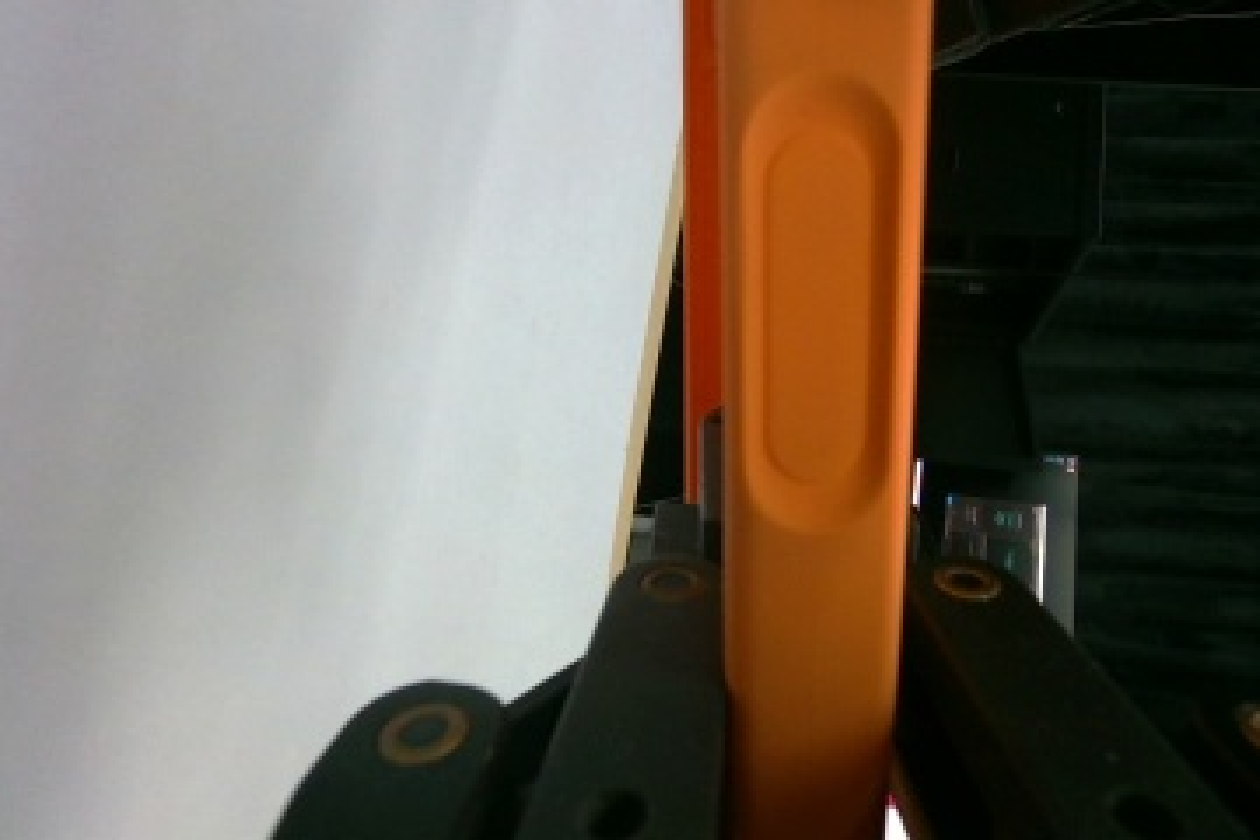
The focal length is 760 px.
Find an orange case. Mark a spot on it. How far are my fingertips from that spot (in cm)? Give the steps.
Where the fingertips would meet: pixel (772, 463), depth ~ 11.2 cm
Orange case: pixel (824, 61), depth ~ 4.8 cm
Ahead = object depth - fingertip depth = 4.8 - 11.2 = -6.4 cm
Right of the fingertips ~ -0.2 cm
Down from the fingertips ~ -2.9 cm
Total distance = sqrt(ahead**2 + right**2 + down**2) = sqrt((-6.4)**2 + (-0.2)**2 + (-2.9)**2) = 7.0 cm
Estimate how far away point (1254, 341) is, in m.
2.020
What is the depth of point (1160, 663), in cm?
192.2
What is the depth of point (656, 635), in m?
0.071
